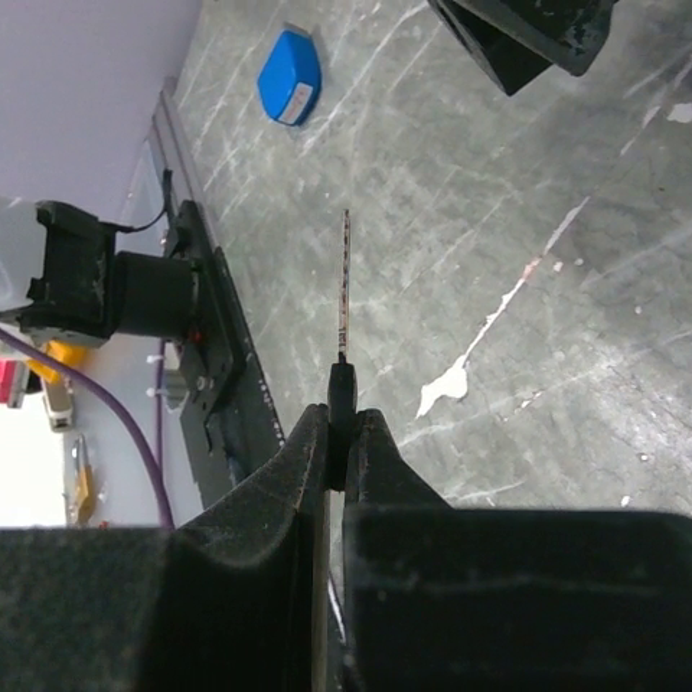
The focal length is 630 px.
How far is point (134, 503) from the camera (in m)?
0.605
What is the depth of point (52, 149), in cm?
66.7
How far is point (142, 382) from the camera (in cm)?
62.1
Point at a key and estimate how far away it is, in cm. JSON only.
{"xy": [342, 289], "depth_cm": 32.6}
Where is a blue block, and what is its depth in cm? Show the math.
Pixel: (289, 75)
Edge pixels: (271, 120), (312, 39)
Size in pixels = √((312 - 271)² + (120 - 39)²) = 91 px
True size ≈ 5.5 cm
Distance = focal length × true size / size in pixels = 630 × 5.5 / 91 = 38.1 cm
